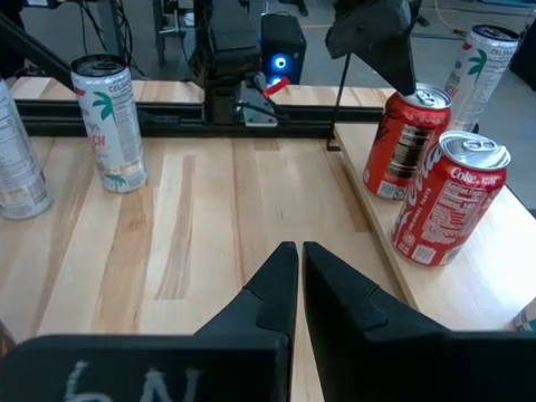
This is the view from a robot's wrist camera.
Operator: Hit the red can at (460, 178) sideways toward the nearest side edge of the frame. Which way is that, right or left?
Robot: right
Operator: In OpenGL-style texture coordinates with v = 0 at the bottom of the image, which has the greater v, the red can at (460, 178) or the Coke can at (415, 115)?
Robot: the Coke can
